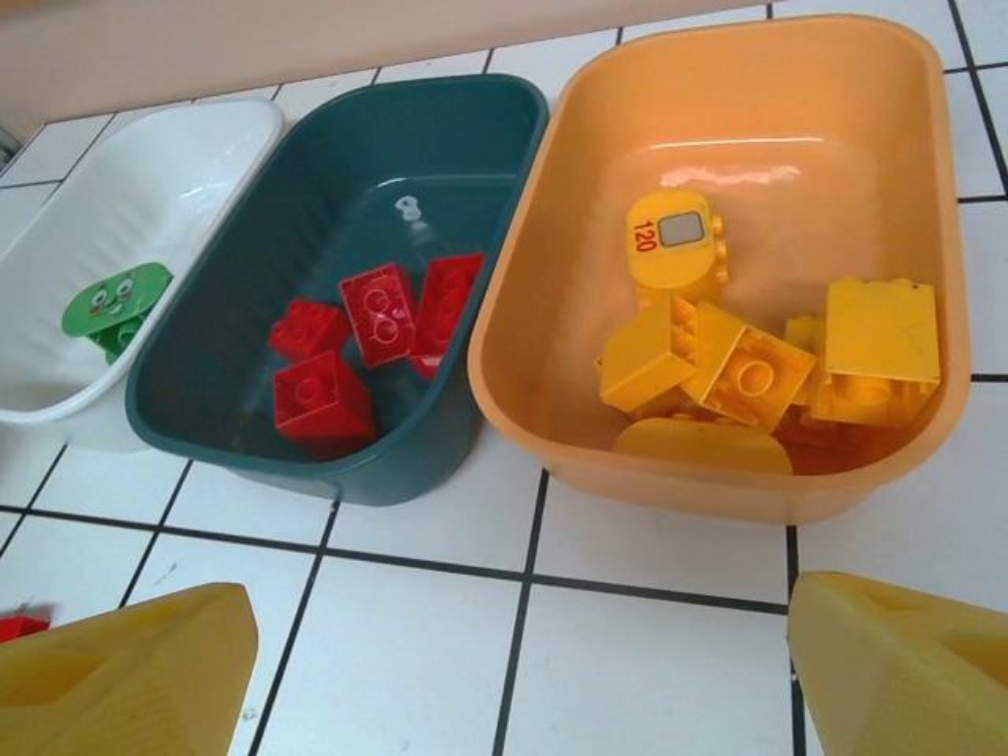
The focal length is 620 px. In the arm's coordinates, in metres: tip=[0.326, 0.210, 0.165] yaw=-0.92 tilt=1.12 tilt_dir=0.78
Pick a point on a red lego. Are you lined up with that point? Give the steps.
Red lego: pixel (323, 410)
Where the gripper would land, going straight down: (637, 740)
Gap right in the picture ~ -0.114 m
Gap up in the picture ~ 0.126 m
Picture right, in the arm's axes = (cos(yaw), sin(yaw)) = (cos(-0.92), sin(-0.92)) = (0.606, -0.796)
Picture up, in the arm's axes = (-sin(yaw), cos(yaw)) = (0.796, 0.606)
Move = gap right * picture right + gap up * picture up = -0.114 * (0.606, -0.796) + 0.126 * (0.796, 0.606) = (0.031, 0.167) m
New position = tip + move = (0.326, 0.210) + (0.031, 0.167) = (0.357, 0.377) m
Length of the move = sqrt(0.031**2 + 0.167**2) = 0.170 m
Lined up (within 0.02 m)? 0.170 >= 0.02, so no
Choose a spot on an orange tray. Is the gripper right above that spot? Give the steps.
Orange tray: pixel (807, 125)
Where the gripper would land, going straight down: (637, 740)
Gap right in the picture ~ 0.130 m
Gap up in the picture ~ 0.276 m
Picture right, in the arm's axes = (cos(yaw), sin(yaw)) = (cos(-0.92), sin(-0.92)) = (0.606, -0.796)
Picture up, in the arm's axes = (-sin(yaw), cos(yaw)) = (0.796, 0.606)
Move = gap right * picture right + gap up * picture up = 0.130 * (0.606, -0.796) + 0.276 * (0.796, 0.606) = (0.298, 0.064) m
New position = tip + move = (0.326, 0.210) + (0.298, 0.064) = (0.624, 0.274) m
Length of the move = sqrt(0.298**2 + 0.064**2) = 0.305 m
Lined up (within 0.02 m)? 0.305 >= 0.02, so no
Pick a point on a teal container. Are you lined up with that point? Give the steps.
Teal container: pixel (323, 216)
Where the gripper would land, going straight down: (637, 740)
Gap right in the picture ~ -0.153 m
Gap up in the picture ~ 0.290 m
Picture right, in the arm's axes = (cos(yaw), sin(yaw)) = (cos(-0.92), sin(-0.92)) = (0.606, -0.796)
Picture up, in the arm's axes = (-sin(yaw), cos(yaw)) = (0.796, 0.606)
Move = gap right * picture right + gap up * picture up = -0.153 * (0.606, -0.796) + 0.290 * (0.796, 0.606) = (0.138, 0.298) m
New position = tip + move = (0.326, 0.210) + (0.138, 0.298) = (0.464, 0.508) m
Length of the move = sqrt(0.138**2 + 0.298**2) = 0.328 m
Lined up (within 0.02 m)? 0.328 >= 0.02, so no
